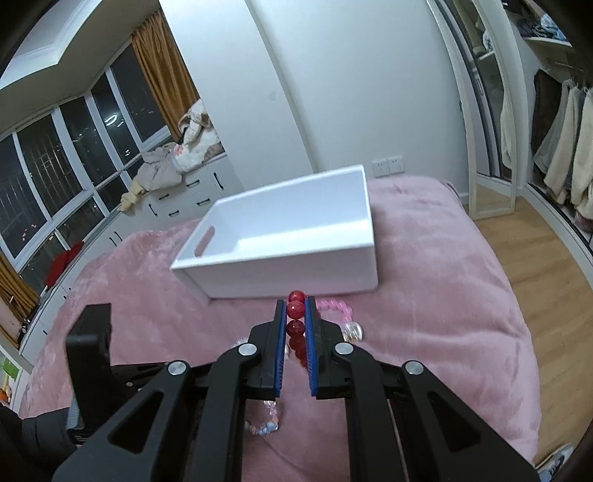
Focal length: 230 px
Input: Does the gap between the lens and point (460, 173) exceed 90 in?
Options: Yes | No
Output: No
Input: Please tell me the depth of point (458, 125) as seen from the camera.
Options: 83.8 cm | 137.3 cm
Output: 83.8 cm
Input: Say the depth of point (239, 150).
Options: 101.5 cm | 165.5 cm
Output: 101.5 cm
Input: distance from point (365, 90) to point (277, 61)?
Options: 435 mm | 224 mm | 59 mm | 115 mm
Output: 435 mm
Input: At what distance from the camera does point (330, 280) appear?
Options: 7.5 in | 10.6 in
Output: 10.6 in
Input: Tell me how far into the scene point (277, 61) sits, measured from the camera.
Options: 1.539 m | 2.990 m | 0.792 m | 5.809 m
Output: 0.792 m
